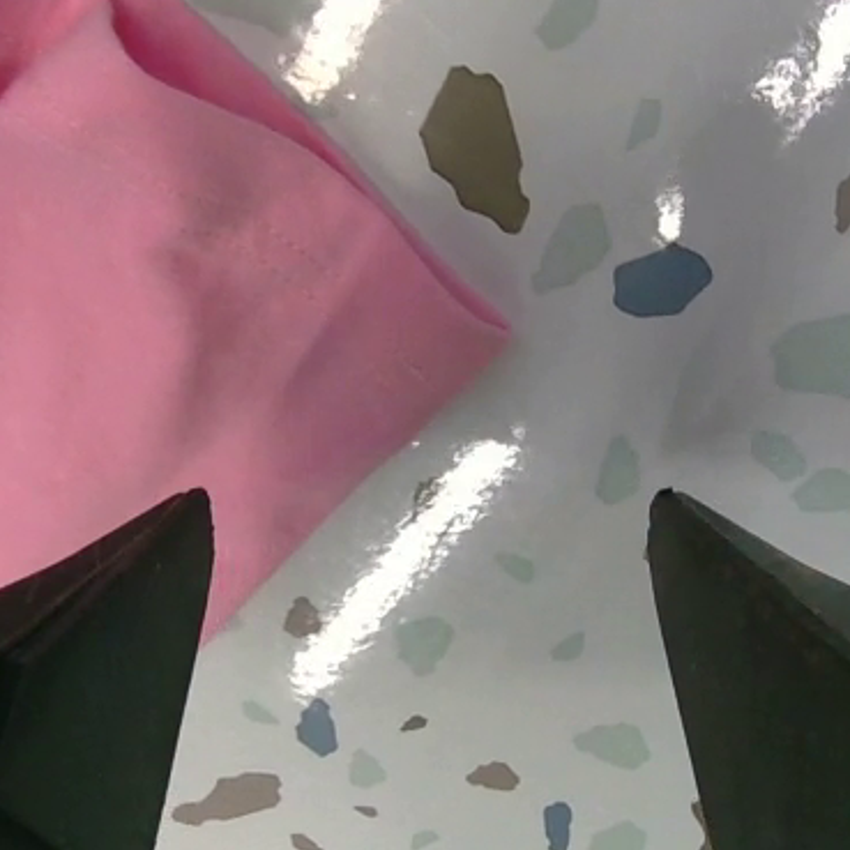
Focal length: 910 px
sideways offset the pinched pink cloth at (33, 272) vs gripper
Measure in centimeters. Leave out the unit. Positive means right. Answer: -7.0
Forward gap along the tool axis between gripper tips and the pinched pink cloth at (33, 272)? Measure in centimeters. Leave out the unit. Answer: 3.8
